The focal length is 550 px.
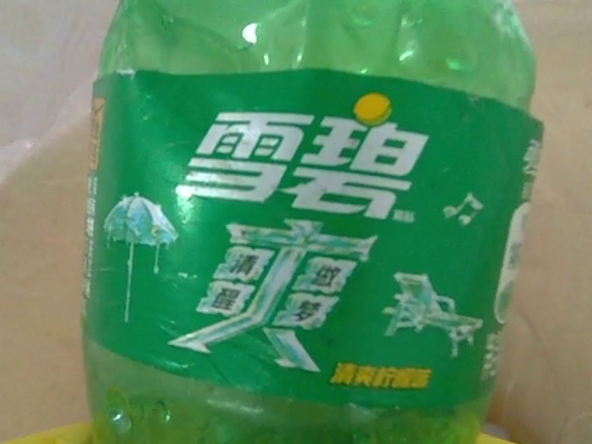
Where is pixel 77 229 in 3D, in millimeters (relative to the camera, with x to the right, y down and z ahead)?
(-73, 3, 178)

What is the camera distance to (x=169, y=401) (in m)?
0.062

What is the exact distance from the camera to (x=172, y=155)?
2.45 inches

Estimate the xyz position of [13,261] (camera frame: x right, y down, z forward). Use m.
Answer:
(-0.087, 0.012, 0.162)

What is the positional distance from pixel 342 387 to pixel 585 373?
205 mm

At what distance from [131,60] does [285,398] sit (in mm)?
44

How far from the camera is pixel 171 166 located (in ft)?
0.204

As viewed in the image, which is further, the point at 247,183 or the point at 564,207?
the point at 564,207

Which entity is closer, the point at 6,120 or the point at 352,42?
the point at 352,42

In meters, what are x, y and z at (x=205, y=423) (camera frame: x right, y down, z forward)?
(-0.010, 0.023, 0.061)

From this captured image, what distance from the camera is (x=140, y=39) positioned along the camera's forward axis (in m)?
0.067

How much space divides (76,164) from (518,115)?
143mm

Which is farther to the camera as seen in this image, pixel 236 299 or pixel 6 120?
pixel 6 120

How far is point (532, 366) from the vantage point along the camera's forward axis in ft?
0.836

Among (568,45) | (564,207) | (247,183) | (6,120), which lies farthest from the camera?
(6,120)

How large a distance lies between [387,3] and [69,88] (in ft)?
0.837

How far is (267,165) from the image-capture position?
0.060m

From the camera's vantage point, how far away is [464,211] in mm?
64

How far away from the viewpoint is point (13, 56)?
264 millimetres

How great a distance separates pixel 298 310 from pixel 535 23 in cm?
15.3

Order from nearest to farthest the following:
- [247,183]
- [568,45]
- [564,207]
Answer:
[247,183], [568,45], [564,207]

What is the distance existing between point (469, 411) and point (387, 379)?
15 mm

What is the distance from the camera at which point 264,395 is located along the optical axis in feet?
0.198
